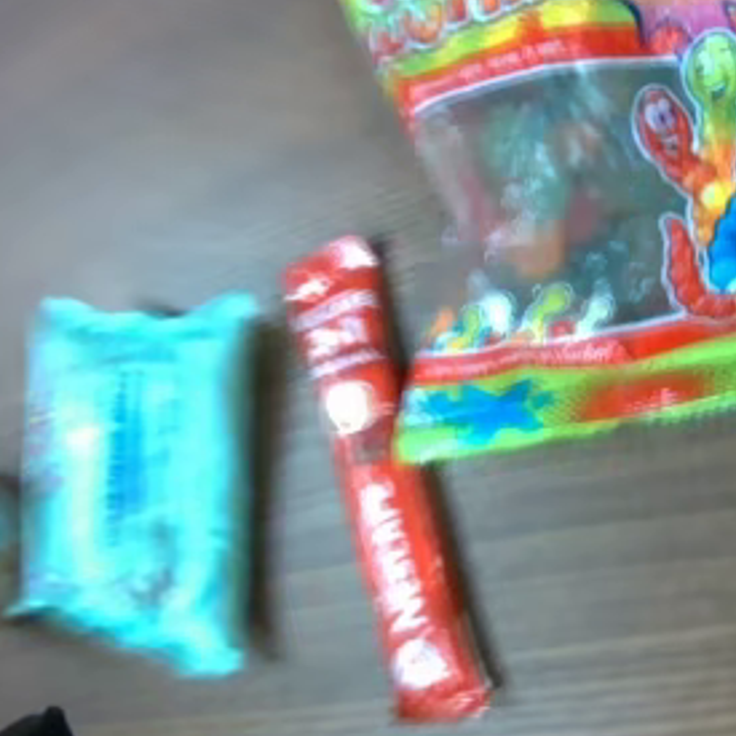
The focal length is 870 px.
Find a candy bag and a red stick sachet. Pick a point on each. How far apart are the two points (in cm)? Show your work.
Candy bag: at (140, 376), depth ≈ 27.8 cm
Red stick sachet: at (335, 285), depth ≈ 27.4 cm
Difference in the image plane ≈ 6.9 cm
Depth difference = 27.8 - 27.4 = 0.4 cm
Total distance = √(difference in the image plane² + depth difference²) = √(6.9² + 0.4²) = 6.9 cm
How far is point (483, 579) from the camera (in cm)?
26.9
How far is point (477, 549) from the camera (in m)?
0.269
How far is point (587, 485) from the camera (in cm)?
25.3
